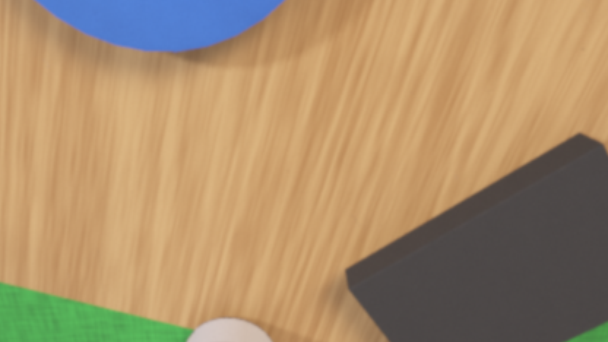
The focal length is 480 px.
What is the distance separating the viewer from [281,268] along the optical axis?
0.259m

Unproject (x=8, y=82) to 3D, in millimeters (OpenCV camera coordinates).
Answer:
(-142, -42, 223)

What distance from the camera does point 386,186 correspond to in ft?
0.798

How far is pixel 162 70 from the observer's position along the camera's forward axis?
0.729 feet

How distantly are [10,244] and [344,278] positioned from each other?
184 mm

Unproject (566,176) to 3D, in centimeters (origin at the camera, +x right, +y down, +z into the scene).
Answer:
(11.6, 0.3, 22.0)

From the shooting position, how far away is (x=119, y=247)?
253 mm

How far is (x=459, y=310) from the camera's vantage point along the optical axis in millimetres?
244

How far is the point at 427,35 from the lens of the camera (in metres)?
0.219

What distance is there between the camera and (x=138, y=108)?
0.748ft

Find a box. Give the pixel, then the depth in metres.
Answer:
(513, 269), 0.237 metres

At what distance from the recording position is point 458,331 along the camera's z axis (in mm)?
249
